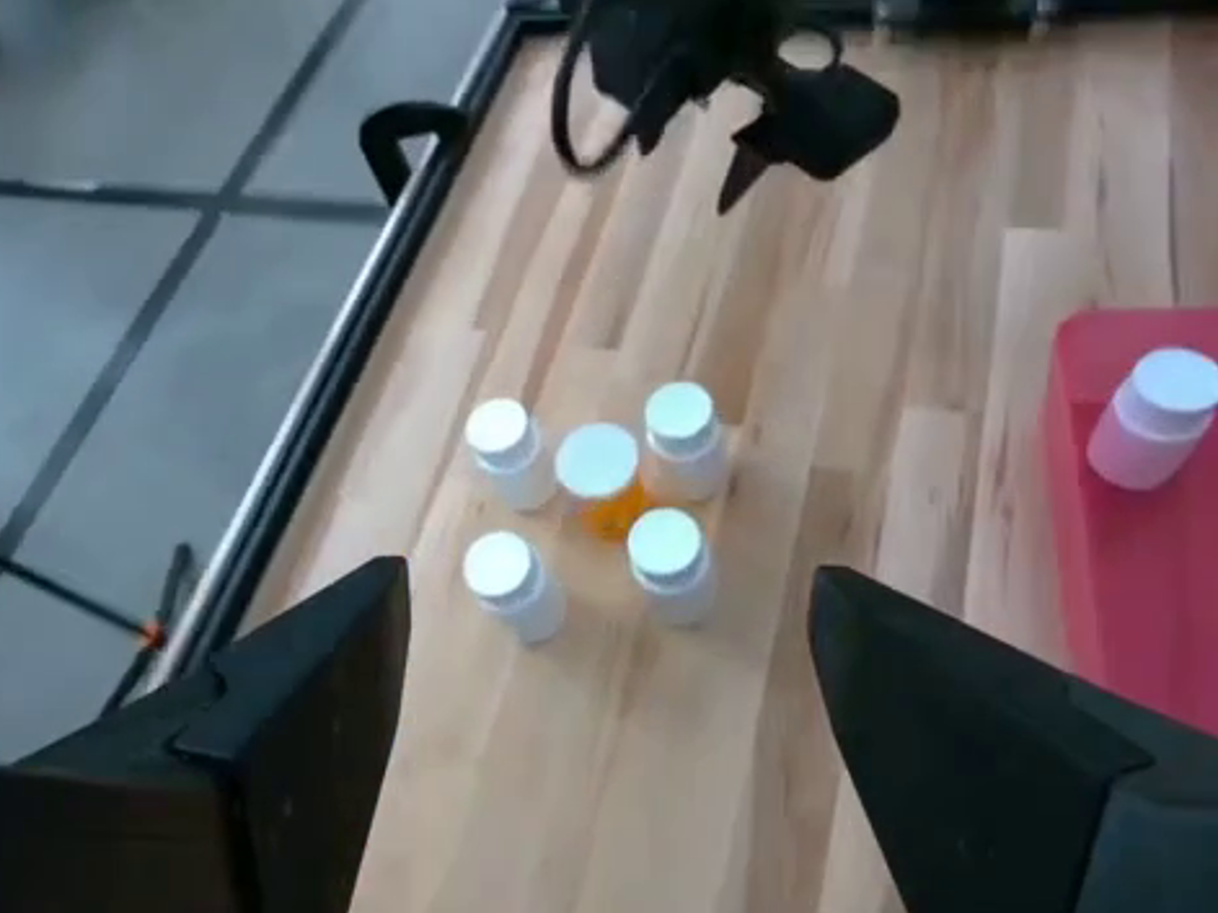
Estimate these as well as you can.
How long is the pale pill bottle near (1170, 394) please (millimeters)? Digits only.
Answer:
74
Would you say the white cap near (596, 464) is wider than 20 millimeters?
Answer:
yes
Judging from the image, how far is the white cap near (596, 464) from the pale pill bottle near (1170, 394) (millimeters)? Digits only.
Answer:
269
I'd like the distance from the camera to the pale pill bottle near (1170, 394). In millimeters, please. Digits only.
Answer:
379
